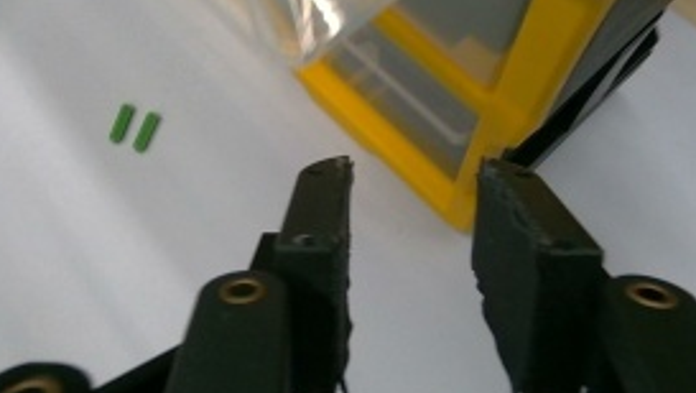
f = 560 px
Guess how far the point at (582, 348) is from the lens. Roughly 7.6 cm from the viewpoint.
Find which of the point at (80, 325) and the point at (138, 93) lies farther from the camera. The point at (138, 93) is the farther one.
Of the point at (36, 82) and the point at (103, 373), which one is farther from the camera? Looks like the point at (36, 82).
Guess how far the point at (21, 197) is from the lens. Approximately 32.7 cm.
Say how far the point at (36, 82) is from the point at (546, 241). My estimate is 37.1 cm.
